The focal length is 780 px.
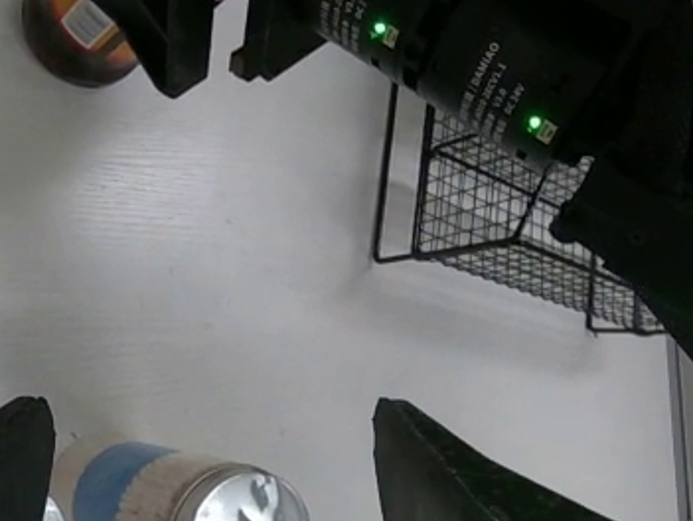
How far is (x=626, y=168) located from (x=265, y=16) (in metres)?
0.126

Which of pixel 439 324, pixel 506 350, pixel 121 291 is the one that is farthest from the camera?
pixel 506 350

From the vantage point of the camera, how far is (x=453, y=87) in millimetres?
248

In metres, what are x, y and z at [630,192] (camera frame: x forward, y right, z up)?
(0.217, 0.074, 0.017)

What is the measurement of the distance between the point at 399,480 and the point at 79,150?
330 millimetres

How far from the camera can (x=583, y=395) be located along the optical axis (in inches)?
26.11

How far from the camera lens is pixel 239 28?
0.475 meters

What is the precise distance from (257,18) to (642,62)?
0.123m

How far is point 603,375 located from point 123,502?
1.612 ft

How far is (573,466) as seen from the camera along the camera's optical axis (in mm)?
646

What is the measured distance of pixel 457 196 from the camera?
58.3 centimetres

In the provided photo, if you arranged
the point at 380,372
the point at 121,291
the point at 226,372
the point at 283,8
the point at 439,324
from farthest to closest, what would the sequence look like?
the point at 439,324
the point at 380,372
the point at 226,372
the point at 121,291
the point at 283,8

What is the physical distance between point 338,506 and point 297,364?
0.097 m

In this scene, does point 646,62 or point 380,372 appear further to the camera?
point 380,372

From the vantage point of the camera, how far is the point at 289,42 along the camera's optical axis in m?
0.285

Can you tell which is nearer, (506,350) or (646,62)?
(646,62)

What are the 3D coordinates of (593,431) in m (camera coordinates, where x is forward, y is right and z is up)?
(0.668, 0.205, -0.144)

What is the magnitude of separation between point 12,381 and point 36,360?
0.054 ft

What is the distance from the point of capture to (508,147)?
0.825ft

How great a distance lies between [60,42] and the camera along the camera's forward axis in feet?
1.245

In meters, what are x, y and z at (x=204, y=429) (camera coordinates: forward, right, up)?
(0.432, -0.081, -0.097)

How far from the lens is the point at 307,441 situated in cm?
47.6

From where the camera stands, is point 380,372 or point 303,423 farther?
point 380,372
